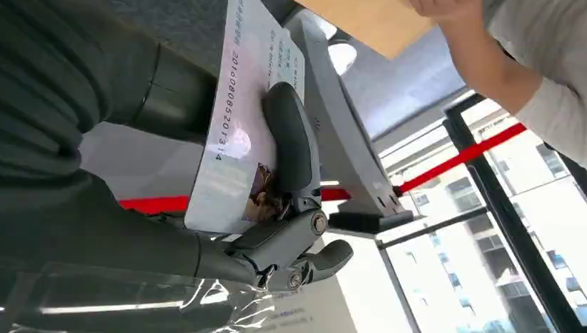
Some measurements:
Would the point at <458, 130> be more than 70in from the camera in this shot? Yes.
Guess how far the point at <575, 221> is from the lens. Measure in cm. 261.3cm.
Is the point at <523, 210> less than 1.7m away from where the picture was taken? No.
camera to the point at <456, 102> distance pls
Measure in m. 3.128m.
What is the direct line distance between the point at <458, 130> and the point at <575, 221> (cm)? 124.8cm.
